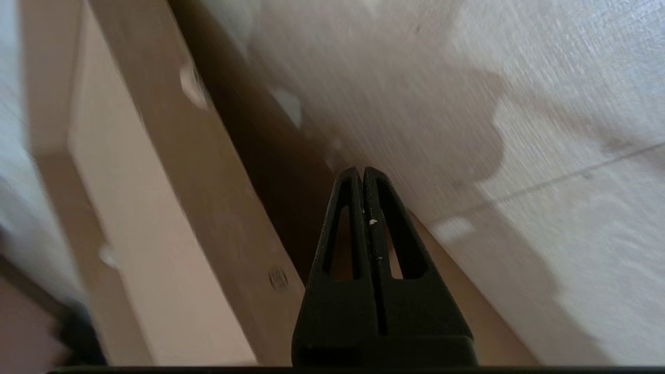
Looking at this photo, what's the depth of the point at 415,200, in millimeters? 234
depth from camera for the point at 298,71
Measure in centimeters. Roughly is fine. 22
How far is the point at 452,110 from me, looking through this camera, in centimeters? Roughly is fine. 19
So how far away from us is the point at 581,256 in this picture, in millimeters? 203
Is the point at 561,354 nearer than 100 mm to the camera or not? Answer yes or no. No
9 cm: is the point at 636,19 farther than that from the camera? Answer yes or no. Yes
